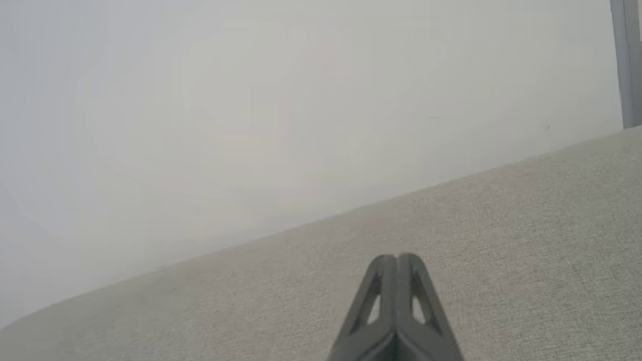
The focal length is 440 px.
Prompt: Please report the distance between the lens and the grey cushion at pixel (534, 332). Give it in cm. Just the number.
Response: 22.7

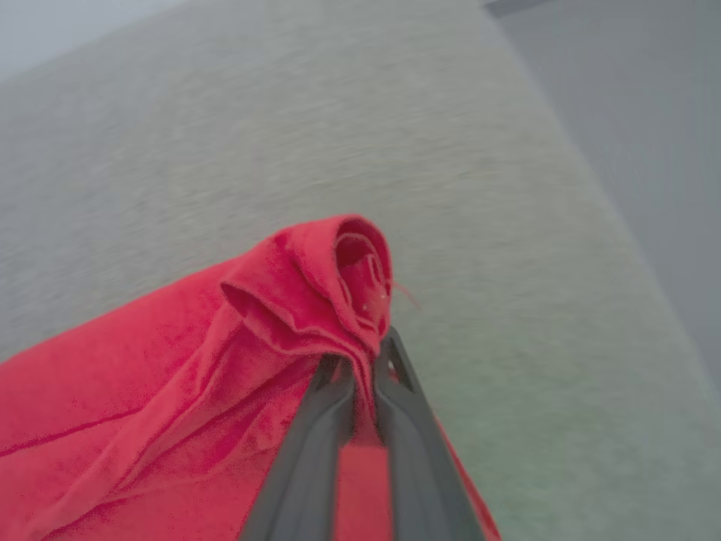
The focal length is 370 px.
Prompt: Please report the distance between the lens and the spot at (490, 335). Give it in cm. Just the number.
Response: 16.5

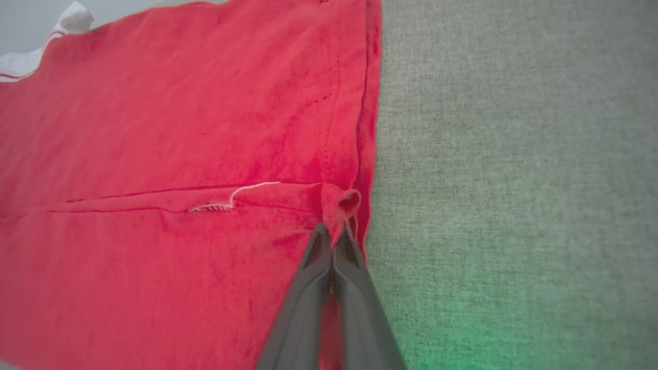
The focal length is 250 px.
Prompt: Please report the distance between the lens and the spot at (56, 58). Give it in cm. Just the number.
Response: 19.3

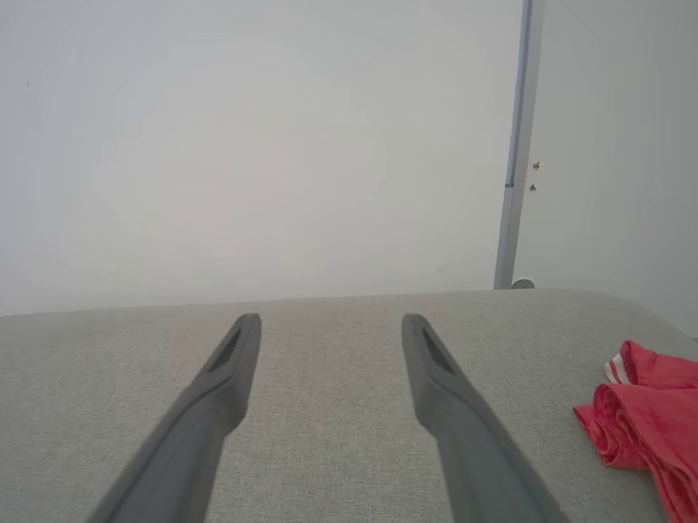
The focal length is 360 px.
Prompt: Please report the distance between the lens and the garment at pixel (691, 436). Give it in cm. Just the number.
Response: 20.8

